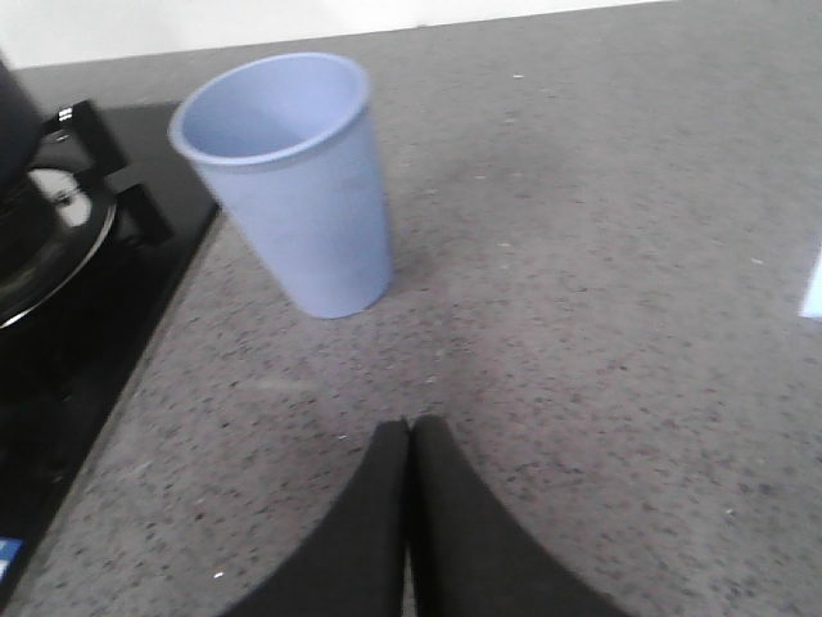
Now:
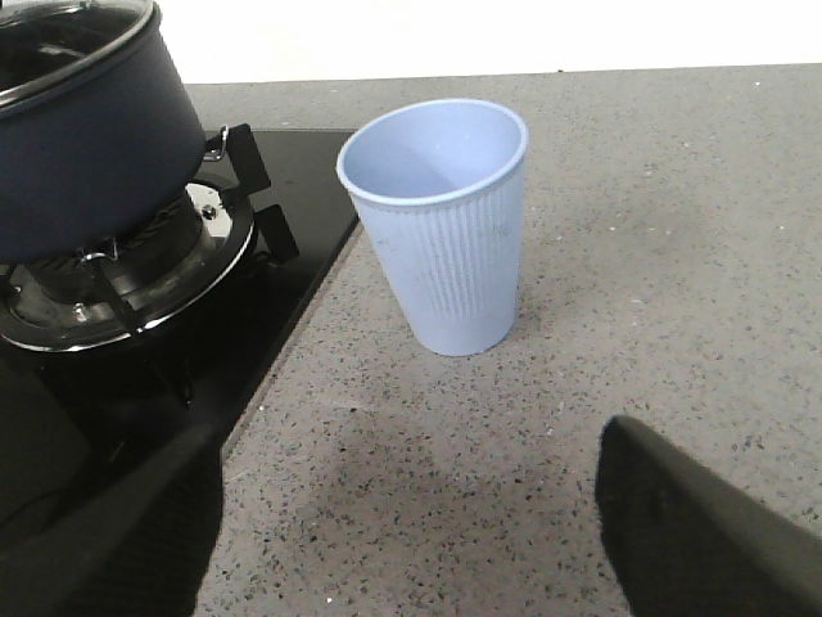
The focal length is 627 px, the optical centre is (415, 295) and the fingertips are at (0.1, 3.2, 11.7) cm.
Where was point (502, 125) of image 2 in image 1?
[342, 75]
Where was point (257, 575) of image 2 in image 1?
[143, 560]
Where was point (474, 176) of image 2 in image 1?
[318, 130]
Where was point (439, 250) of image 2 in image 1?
[294, 208]
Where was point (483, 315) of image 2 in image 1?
[357, 273]
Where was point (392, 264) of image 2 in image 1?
[251, 229]
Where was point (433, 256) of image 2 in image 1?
[289, 216]
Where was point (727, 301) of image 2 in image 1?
[588, 235]
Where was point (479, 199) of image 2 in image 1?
[325, 153]
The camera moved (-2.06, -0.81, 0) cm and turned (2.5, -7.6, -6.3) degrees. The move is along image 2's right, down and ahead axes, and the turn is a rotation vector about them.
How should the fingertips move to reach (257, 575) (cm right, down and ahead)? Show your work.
Same point in image 1: (143, 560)
Lens distortion: small
With the camera's turn undone = (143, 560) rotated by (-2.5, 7.6, 6.3) degrees = (205, 552)
Parallax in x = 205 − 257 = -52 px
Pixels from centre = 205 − 415 = -210 px
Depth = (focal length × move right − pixels from centre × move ahead) ÷ parallax = (627 × (-2.06) − (-210) × 0) ÷ (-52) = (-1291.62 − 0) ÷ (-52) = -1291.62 ÷ (-52) = 24.8 cm
Right of the camera ≈ -6.2 cm
Down from the camera ≈ 10.9 cm
From the fingertips = (right, down, depth) − fingertips = (-6.2, 10.9, 24.8) − (0.1, 3.2, 11.7) = (-6.3, 7.7, 13.1) cm
Would closing now pinch that exact spot? no
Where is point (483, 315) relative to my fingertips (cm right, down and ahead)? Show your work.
Same point in image 1: (357, 273)
Lens distortion: small
With the camera's turn undone = (357, 273) rotated by (-2.5, 7.6, 6.3) degrees = (441, 299)
Parallax in x = 441 − 483 = -42 px
Pixels from centre = 441 − 415 = 26 px
Depth = (focal length × move right − pixels from centre × move ahead) ÷ parallax = (627 × (-2.06) − 26 × 0) ÷ (-42) = (-1291.62 − 0) ÷ (-42) = -1291.62 ÷ (-42) = 30.8 cm
Right of the camera = (x − centre x) × depth ÷ focal length = (483 − 415) × 30.8 ÷ 627 = 3.3 cm
Down from the camera = (y − centre y) × depth ÷ focal length = (315 − 295) × 30.8 ÷ 627 = 1.0 cm
From the fingertips = (right, down, depth) − fingertips = (3.3, 1.0, 30.8) − (0.1, 3.2, 11.7) = (3.2, -2.2, 19.1) cm
Would closing now pinch that exact spot? no
